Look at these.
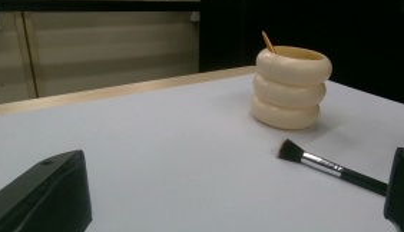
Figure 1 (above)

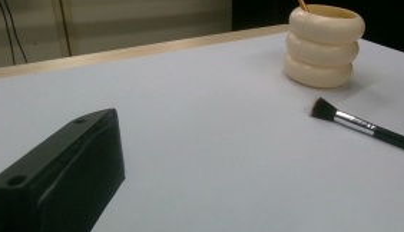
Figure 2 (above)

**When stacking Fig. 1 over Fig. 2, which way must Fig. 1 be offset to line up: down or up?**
up

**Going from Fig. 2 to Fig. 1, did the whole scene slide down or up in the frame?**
down

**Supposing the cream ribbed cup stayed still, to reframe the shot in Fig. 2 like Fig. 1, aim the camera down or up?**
up

